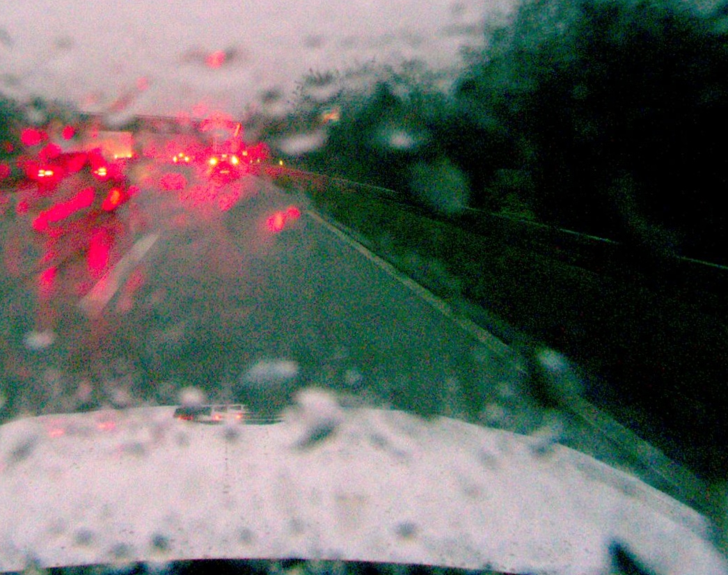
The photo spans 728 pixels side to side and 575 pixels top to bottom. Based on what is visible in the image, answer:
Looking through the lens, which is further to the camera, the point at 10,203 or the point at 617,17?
the point at 617,17

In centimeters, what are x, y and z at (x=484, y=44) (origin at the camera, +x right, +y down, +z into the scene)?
(410, -821, 2342)

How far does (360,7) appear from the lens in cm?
2049

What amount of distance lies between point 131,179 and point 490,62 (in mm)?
13703

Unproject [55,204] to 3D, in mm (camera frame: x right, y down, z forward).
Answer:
(-6730, -1674, 13854)

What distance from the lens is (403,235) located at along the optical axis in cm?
1195

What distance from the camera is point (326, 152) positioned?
21753mm

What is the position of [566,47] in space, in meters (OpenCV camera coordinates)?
(6.11, -7.28, 21.44)

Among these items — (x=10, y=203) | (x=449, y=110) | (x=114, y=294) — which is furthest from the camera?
(x=449, y=110)

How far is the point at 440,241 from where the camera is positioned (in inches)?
440

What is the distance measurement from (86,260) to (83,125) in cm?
297

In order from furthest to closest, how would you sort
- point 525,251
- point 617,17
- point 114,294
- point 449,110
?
1. point 449,110
2. point 617,17
3. point 525,251
4. point 114,294

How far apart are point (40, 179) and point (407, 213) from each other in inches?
325

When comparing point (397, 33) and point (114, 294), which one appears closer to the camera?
point (114, 294)

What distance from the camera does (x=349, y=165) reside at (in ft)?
71.8

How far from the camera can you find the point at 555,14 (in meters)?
29.0

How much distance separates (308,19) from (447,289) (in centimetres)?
1546

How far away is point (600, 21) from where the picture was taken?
20.2m

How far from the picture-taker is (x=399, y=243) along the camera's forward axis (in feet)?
35.6

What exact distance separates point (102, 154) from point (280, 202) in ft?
27.2

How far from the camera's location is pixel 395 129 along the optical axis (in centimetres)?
2170

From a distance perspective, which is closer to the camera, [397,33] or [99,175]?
[99,175]

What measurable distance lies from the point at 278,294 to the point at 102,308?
1.87 metres
